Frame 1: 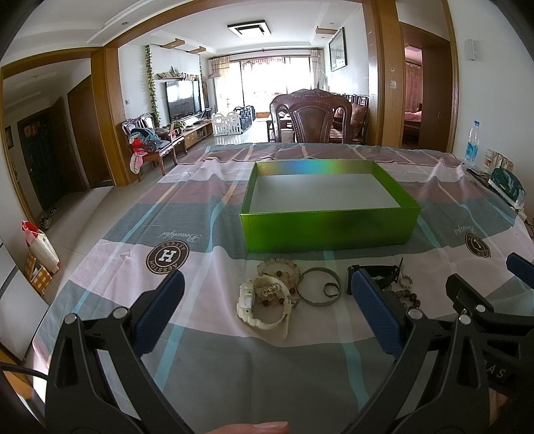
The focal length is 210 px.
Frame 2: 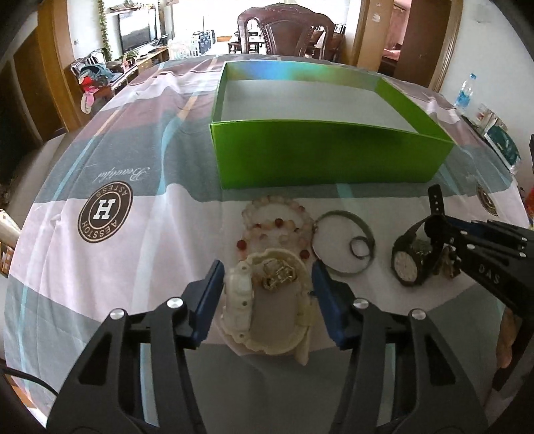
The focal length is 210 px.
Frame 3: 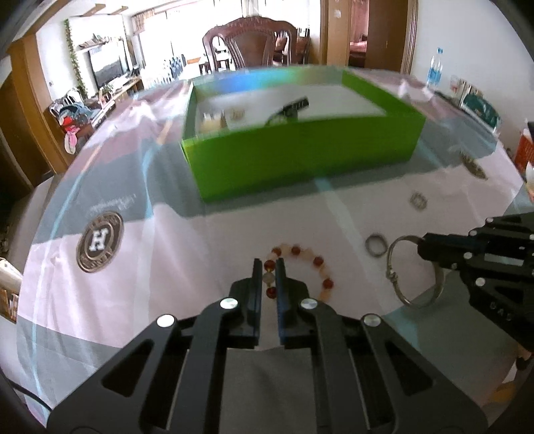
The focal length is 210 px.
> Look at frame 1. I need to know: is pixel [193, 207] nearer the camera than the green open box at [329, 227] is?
no
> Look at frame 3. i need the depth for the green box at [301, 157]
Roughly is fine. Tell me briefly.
The green box at [301, 157] sits 0.2 m from the camera.
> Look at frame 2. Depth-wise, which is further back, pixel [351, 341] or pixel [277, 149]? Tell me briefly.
Of pixel [351, 341] and pixel [277, 149], the one sitting further away is pixel [277, 149].
